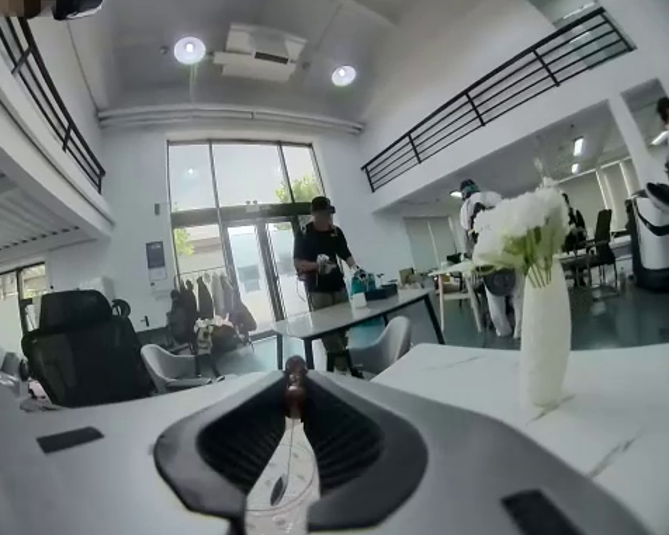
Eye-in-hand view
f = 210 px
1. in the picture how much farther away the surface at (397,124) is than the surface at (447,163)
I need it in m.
0.73 metres
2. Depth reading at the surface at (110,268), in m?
2.18 metres
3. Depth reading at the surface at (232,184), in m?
3.82 metres
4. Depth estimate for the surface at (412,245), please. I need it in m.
5.70 metres
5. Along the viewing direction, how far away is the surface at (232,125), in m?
3.63 metres
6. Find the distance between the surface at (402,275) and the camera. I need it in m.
5.14 metres
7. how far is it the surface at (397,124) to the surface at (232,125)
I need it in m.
3.53 metres
